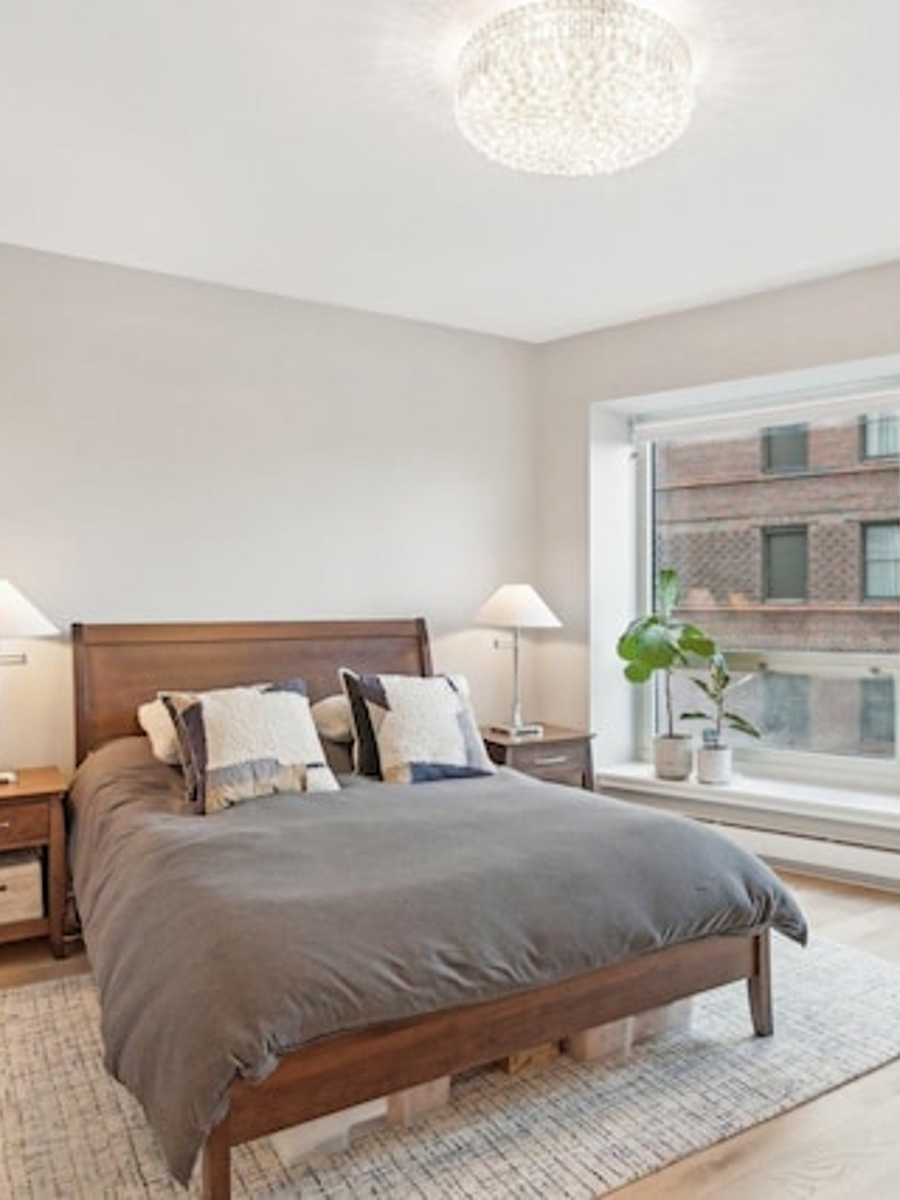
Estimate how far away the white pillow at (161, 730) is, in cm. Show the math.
Endpoints: (158, 693), (178, 766)
Physical span ~ 27.2 cm
Span in the image = sqrt((178 - 158)**2 + (766 - 693)**2) = 76 px
Focal length ~ 980 px
Depth = focal length * physical span / span in the image = 980 * 27.2 / 76 = 350.7 cm
